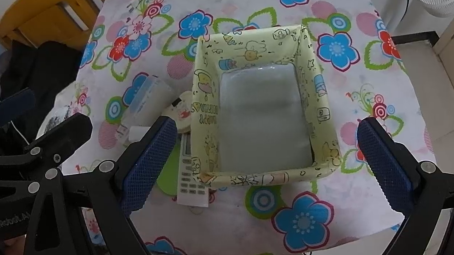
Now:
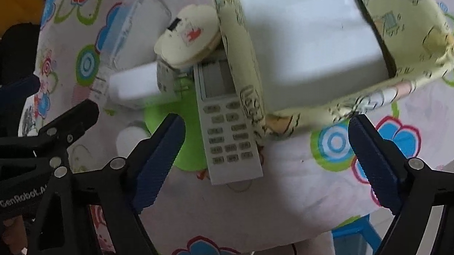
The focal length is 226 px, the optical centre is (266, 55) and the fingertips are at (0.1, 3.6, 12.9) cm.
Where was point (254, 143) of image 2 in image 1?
[206, 187]
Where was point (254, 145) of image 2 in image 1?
[206, 188]
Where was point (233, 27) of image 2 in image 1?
[196, 125]
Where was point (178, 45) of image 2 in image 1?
[175, 118]
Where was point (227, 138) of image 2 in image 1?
[192, 180]
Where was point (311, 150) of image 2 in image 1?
[244, 201]
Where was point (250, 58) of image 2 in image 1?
[202, 142]
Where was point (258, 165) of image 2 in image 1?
[206, 200]
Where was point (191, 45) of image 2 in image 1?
[182, 120]
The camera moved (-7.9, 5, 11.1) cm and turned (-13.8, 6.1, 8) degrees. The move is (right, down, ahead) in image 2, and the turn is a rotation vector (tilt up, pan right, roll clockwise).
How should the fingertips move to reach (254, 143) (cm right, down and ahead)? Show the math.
In image 1: (206, 187)
Lens distortion: too large to triangulate
Depth by eye ≈ 17.7 cm
Right of the camera ≈ -1.0 cm
Down from the camera ≈ 7.3 cm
Offset = (right, down, depth) − fingertips = (-1.0, 7.3, 17.7) − (0.1, 3.6, 12.9) = (-1.1, 3.7, 4.8) cm
Would closing now pinch that exact spot? no
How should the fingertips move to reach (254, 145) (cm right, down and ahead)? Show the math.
In image 1: (206, 188)
Lens distortion: too large to triangulate
Depth by eye ≈ 17.7 cm
Right of the camera ≈ -1.0 cm
Down from the camera ≈ 7.4 cm
Offset = (right, down, depth) − fingertips = (-1.0, 7.4, 17.7) − (0.1, 3.6, 12.9) = (-1.1, 3.8, 4.8) cm
Would closing now pinch that exact spot? no
